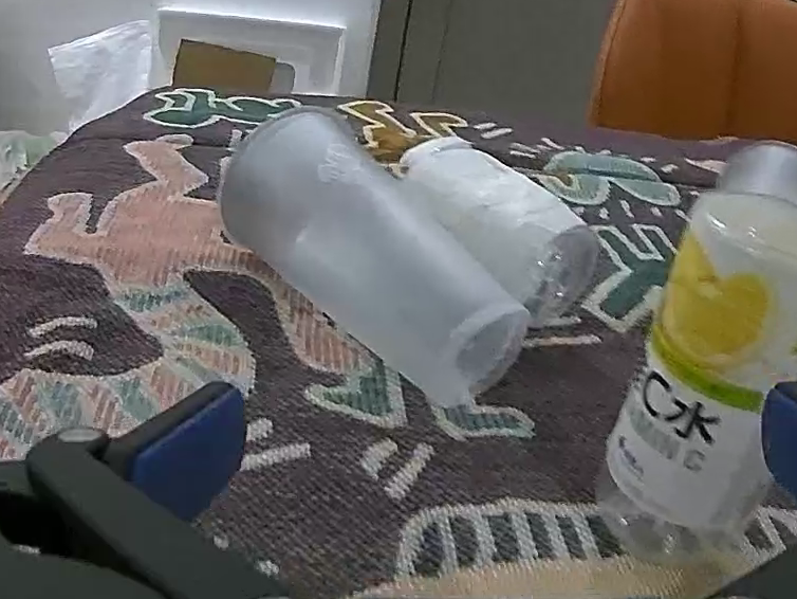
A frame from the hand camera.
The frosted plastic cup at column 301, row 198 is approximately 2.5 inches in width.
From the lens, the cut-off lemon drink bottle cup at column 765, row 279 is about 8.5 inches away.
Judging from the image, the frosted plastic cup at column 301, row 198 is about 6.3 inches long.
